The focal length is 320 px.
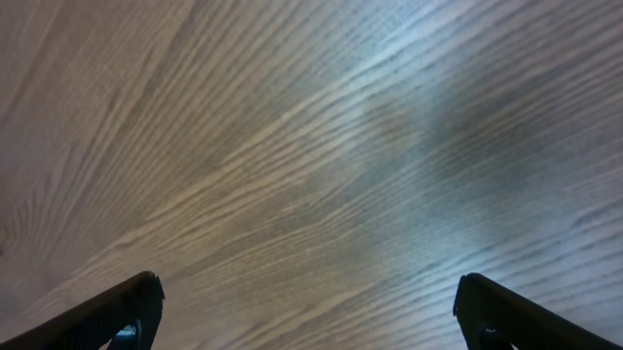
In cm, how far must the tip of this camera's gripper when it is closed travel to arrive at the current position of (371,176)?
16.2

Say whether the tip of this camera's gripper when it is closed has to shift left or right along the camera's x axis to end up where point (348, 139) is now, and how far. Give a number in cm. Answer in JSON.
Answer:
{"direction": "right", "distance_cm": 3.1}

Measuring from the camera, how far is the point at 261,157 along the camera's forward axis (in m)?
0.277

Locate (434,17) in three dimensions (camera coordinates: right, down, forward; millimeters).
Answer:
(80, -98, 198)

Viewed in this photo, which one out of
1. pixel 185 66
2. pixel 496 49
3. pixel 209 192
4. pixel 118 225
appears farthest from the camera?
pixel 118 225

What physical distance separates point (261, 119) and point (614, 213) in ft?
0.823

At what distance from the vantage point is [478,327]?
84 millimetres

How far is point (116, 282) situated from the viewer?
422mm

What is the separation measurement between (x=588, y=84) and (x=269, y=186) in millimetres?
231

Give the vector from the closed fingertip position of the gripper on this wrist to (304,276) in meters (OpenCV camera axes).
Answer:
(-0.004, 0.063, 0.206)

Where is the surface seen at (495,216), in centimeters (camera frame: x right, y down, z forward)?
(13.2, 3.0, 22.1)

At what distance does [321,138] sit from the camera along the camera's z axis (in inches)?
9.89

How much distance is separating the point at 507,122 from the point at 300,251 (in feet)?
0.638

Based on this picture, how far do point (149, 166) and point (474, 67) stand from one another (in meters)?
0.309

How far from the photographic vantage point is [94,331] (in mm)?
66

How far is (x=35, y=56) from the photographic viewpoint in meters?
0.343

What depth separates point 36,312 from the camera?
0.542m

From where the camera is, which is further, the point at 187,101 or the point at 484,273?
the point at 187,101

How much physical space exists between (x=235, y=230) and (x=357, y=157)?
14.9 cm

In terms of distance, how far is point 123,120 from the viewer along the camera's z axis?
32.4 centimetres

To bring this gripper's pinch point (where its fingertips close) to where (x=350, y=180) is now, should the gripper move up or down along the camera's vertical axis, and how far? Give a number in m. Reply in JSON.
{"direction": "up", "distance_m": 0.029}

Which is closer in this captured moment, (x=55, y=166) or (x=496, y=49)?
(x=496, y=49)

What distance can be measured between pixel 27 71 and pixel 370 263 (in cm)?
42.8

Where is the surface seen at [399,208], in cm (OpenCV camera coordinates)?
(7.1, 2.7, 24.5)

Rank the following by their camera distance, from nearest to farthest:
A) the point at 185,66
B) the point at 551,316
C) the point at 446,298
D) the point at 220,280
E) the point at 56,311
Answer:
the point at 551,316 → the point at 446,298 → the point at 185,66 → the point at 220,280 → the point at 56,311

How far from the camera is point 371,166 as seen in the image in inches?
9.57
